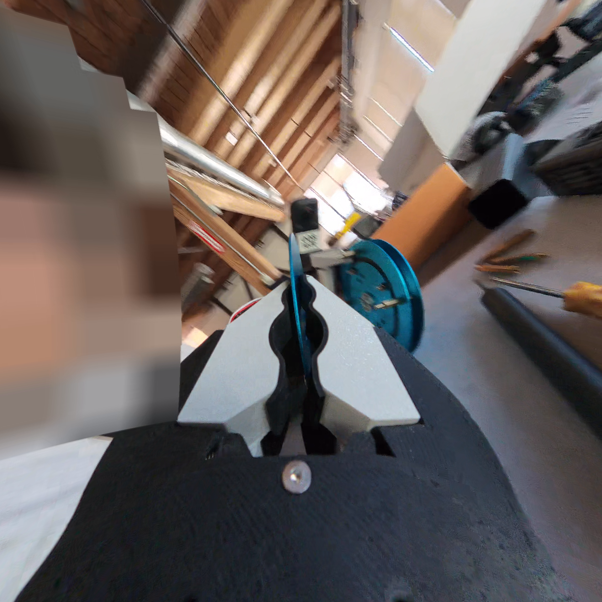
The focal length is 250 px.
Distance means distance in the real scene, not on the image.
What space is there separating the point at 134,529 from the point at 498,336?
201 mm

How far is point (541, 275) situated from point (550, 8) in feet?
15.039

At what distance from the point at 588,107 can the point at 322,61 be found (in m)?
6.444

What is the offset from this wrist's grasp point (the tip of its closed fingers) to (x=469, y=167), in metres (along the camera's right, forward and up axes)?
(0.421, 0.475, 0.318)

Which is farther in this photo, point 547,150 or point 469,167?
point 469,167

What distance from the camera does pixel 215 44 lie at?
3.010 metres

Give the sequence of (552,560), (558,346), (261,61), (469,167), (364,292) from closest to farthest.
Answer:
(552,560) → (558,346) → (364,292) → (469,167) → (261,61)

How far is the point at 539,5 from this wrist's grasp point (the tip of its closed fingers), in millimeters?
486

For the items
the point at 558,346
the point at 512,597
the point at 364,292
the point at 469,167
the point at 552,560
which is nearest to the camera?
the point at 512,597

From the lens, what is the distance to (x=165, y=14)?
2146mm

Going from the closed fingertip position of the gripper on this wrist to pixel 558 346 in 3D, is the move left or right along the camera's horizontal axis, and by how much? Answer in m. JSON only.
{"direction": "right", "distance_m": 0.119}

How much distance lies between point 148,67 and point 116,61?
347mm

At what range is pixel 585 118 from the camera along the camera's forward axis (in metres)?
0.289

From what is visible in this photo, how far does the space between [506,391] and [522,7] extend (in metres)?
0.479

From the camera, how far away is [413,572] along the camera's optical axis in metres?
0.039

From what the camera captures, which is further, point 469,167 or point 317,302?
point 469,167

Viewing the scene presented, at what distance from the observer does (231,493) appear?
48 mm

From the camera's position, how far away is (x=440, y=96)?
343 millimetres

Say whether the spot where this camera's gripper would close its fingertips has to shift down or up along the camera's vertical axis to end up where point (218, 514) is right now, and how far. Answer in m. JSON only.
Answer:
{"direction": "down", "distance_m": 0.051}

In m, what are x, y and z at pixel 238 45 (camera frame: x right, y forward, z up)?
(-0.744, 3.019, 3.052)

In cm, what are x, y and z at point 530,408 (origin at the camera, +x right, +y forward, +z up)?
(10.8, 11.9, -5.1)

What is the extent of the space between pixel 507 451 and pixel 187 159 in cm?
374.8

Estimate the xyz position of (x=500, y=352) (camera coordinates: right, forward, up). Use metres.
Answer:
(0.122, 0.155, -0.032)

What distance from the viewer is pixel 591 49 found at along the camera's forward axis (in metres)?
1.354

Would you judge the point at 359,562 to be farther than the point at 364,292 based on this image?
No

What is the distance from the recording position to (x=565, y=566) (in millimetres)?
79

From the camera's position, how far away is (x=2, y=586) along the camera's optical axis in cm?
15.9
